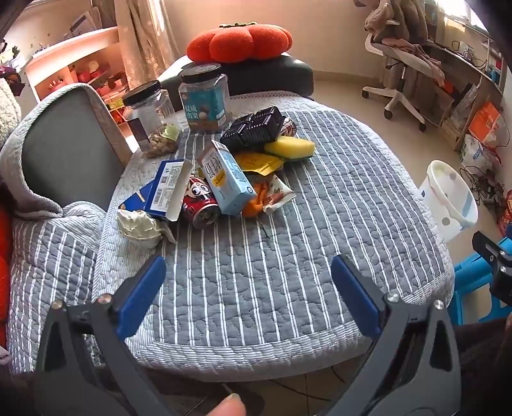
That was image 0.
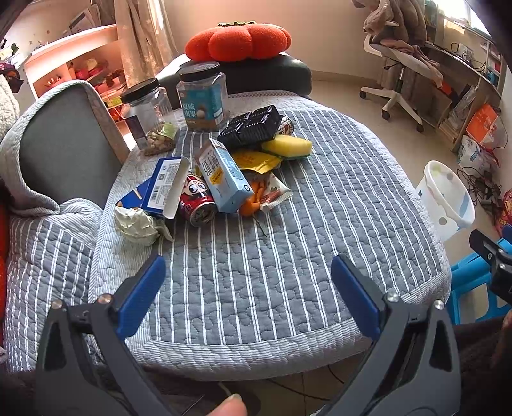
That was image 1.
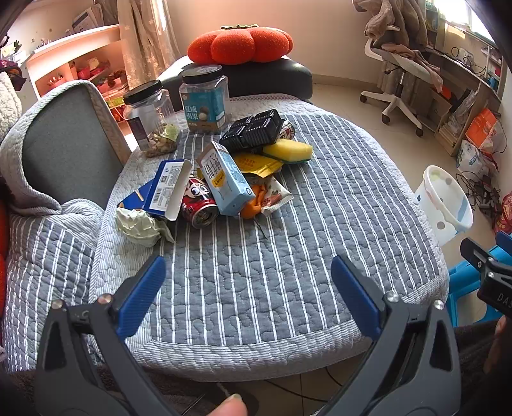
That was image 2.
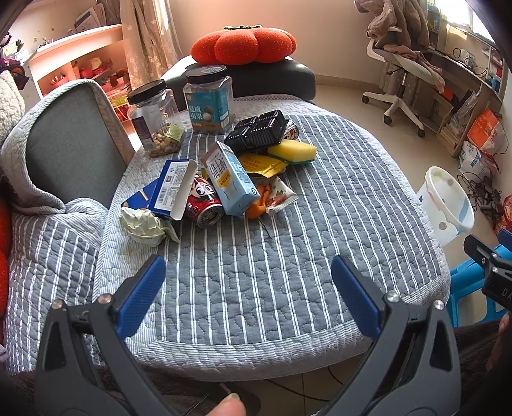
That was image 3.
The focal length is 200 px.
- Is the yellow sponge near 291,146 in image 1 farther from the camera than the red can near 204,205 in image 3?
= yes
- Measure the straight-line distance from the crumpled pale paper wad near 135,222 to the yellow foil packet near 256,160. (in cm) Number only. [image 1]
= 21.6
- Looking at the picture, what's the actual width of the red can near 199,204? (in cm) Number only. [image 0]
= 5.0
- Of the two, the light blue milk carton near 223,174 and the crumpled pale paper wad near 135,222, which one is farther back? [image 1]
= light blue milk carton
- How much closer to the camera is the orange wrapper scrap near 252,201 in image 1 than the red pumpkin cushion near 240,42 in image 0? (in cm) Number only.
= 11.3
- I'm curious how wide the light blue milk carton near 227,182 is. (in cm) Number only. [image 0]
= 5.2
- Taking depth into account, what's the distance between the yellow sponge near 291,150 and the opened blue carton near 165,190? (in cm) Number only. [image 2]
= 21.2
